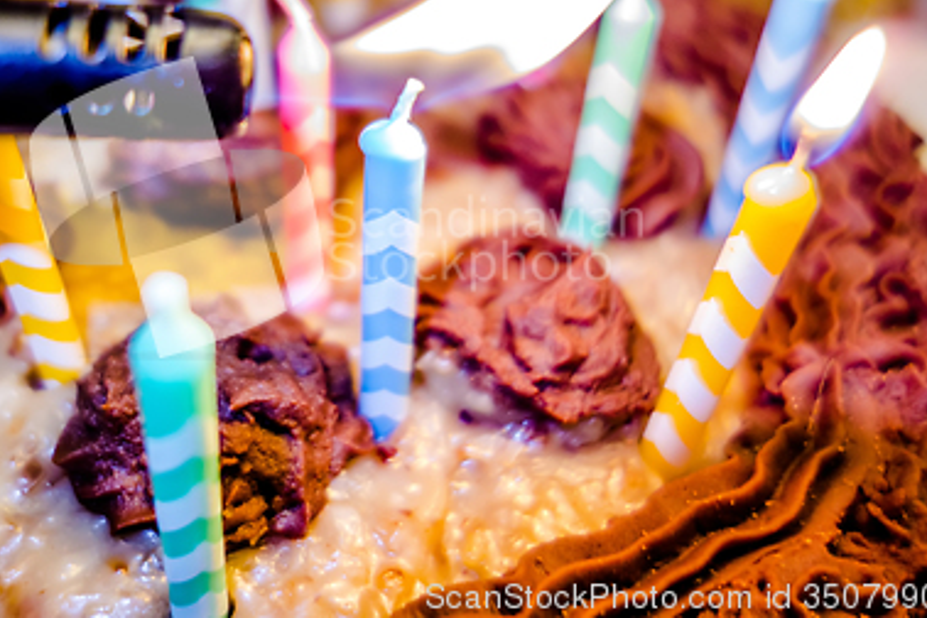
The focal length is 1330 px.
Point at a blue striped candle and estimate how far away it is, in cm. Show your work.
Pixel: (391, 261)
Opposite edges: (381, 440), (410, 79)
Size in pixels = sqrt((410 - 381)^2 + (440 - 79)^2) = 362 px
Real size ≈ 4.8 cm
Distance from the camera = focal length * real size / size in pixels = 1330 * 4.8 / 362 = 17.6 cm
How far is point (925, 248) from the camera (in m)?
0.21
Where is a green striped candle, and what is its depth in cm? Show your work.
Pixel: (182, 445)
Opposite edges: (165, 273), (199, 616)
Size in pixels = sqrt((199 - 165)^2 + (616 - 273)^2) = 345 px
Real size ≈ 3.9 cm
Distance from the camera = focal length * real size / size in pixels = 1330 * 3.9 / 345 = 15.0 cm
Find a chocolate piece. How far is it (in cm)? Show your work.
Pixel: (256, 435)
Opposite edges: (55, 459), (356, 415)
Size in pixels = sqrt((356 - 55)^2 + (459 - 415)^2) = 304 px
Real size ≈ 4.2 cm
Distance from the camera = focal length * real size / size in pixels = 1330 * 4.2 / 304 = 18.4 cm
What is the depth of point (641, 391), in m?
0.20
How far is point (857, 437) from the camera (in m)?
0.18
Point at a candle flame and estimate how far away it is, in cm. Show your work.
Pixel: (844, 84)
Opposite edges: (812, 133), (881, 30)
Size in pixels = sqrt((881 - 812)^2 + (133 - 30)^2) = 124 px
Real size ≈ 1.5 cm
Distance from the camera = focal length * real size / size in pixels = 1330 * 1.5 / 124 = 16.1 cm
